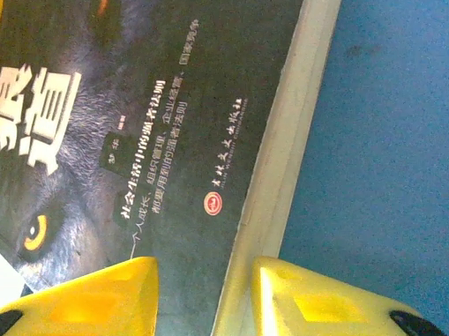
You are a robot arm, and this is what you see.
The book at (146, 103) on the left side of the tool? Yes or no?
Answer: Yes
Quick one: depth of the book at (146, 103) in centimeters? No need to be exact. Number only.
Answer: 12
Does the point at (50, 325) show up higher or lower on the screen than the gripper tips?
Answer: Lower
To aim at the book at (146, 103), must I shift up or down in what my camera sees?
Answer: up
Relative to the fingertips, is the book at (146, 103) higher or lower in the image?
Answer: Higher
